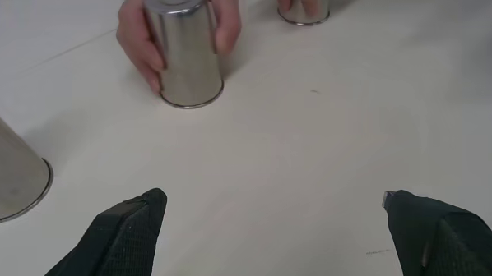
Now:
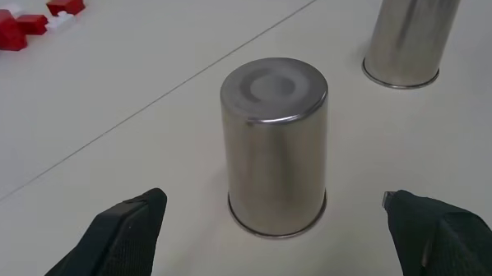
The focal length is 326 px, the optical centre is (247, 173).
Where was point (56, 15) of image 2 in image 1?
out of view
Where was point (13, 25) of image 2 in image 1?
out of view
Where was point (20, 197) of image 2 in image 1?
[18, 74]
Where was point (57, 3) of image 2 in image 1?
out of view
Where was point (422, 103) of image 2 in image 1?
[313, 32]
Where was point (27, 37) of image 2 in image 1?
out of view
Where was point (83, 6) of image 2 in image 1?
out of view
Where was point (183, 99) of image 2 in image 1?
hidden
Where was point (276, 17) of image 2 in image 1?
out of view
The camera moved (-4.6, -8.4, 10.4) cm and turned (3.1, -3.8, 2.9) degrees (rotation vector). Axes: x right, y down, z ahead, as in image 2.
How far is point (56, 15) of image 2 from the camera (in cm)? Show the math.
Match in image 1: out of view, so can't triangulate
Depth by eye ≈ 39.5 cm
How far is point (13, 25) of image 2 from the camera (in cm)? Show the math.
Match in image 1: out of view, so can't triangulate
Depth by eye ≈ 34.3 cm
